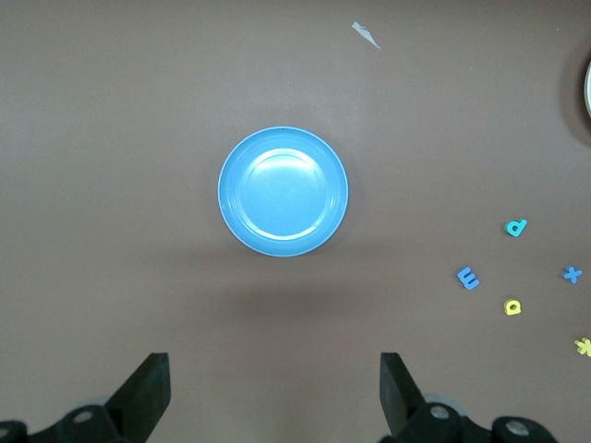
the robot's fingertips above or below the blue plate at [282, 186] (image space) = below
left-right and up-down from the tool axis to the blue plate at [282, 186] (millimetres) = 16 to the left / 87 up
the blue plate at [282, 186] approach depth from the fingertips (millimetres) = 404
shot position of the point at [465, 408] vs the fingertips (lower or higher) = lower
